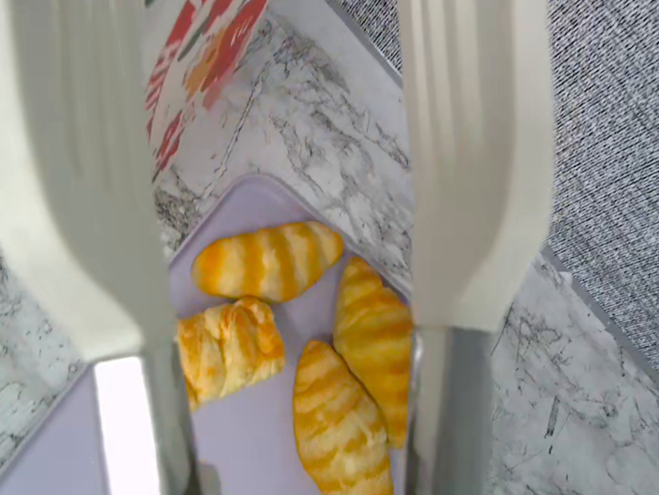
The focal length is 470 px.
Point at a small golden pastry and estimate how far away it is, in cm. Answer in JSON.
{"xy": [338, 419], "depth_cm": 34.6}
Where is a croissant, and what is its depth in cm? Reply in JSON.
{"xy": [231, 346], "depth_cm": 32.7}
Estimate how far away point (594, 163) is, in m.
0.51
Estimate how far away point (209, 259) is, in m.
0.36
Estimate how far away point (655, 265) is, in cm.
53.5
